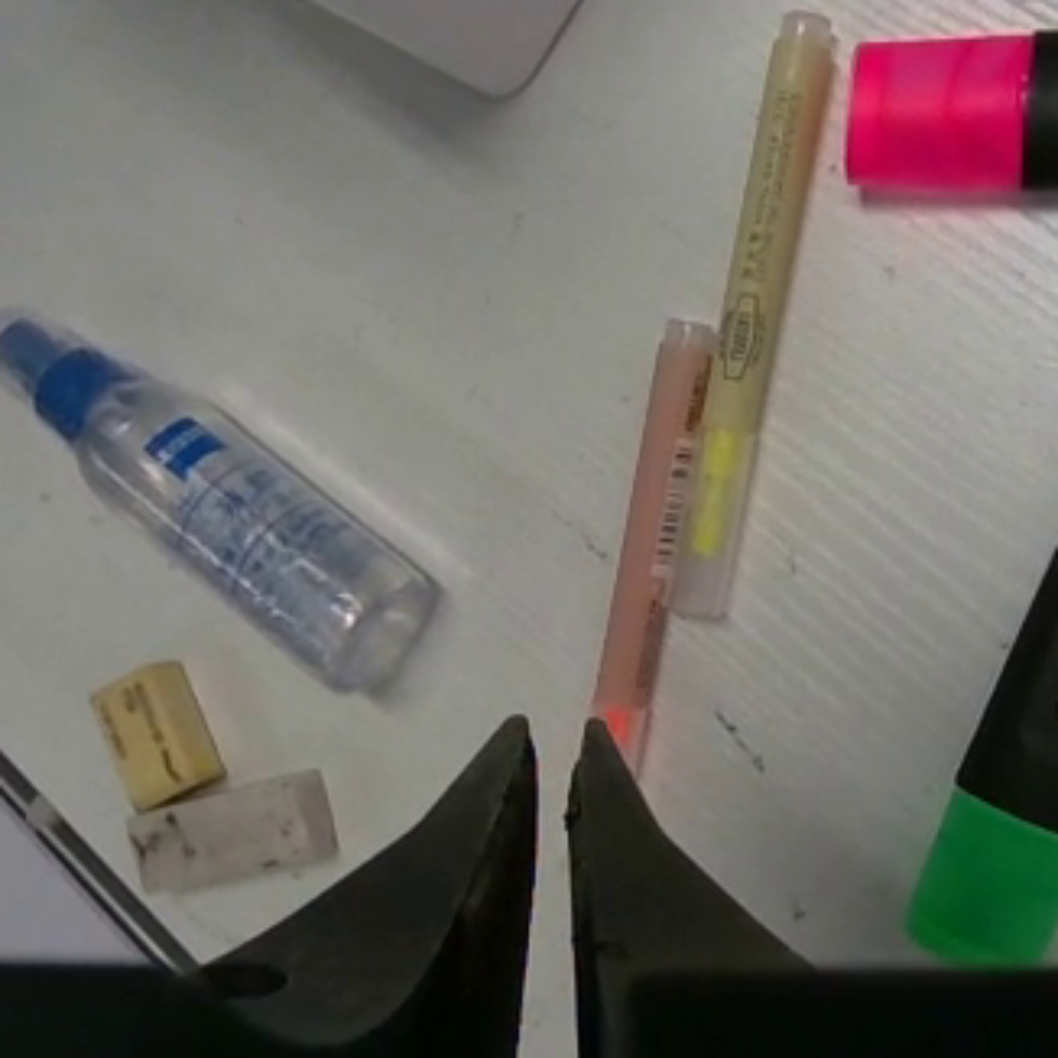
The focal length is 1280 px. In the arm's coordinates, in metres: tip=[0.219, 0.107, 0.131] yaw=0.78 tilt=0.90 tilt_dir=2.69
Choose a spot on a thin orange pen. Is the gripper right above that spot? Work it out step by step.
Thin orange pen: pixel (640, 605)
Spot straight below the gripper: (802, 659)
Gap right in the image ≈ -0.033 m
Gap up in the image ≈ 0.011 m
Image right, in the arm's axes = (cos(yaw), sin(yaw)) = (cos(0.78), sin(0.78)) = (0.711, 0.703)
Image up, in the arm's axes = (-sin(yaw), cos(yaw)) = (-0.703, 0.711)
Move = gap right × image right + gap up × image up = -0.033 × (0.711, 0.703) + 0.011 × (-0.703, 0.711) = (-0.031, -0.015) m
New position = tip + move = (0.219, 0.107) + (-0.031, -0.015) = (0.188, 0.092) m
Length of the move = √((-0.031)² + (-0.015)²) = 0.034 m
Lined up (within 0.02 m)? 0.034 ≥ 0.02, so no
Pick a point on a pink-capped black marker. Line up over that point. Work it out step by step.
Pink-capped black marker: pixel (1056, 108)
Spot straight below the gripper: (802, 659)
Gap right in the image ≈ 0.048 m
Gap up in the image ≈ 0.101 m
Image right, in the arm's axes = (cos(yaw), sin(yaw)) = (cos(0.78), sin(0.78)) = (0.711, 0.703)
Image up, in the arm's axes = (-sin(yaw), cos(yaw)) = (-0.703, 0.711)
Move = gap right × image right + gap up × image up = 0.048 × (0.711, 0.703) + 0.101 × (-0.703, 0.711) = (-0.037, 0.106) m
New position = tip + move = (0.219, 0.107) + (-0.037, 0.106) = (0.182, 0.213) m
Length of the move = √((-0.037)² + 0.106²) = 0.112 m
Lined up before moving (within 0.02 m)? 0.112 ≥ 0.02, so no
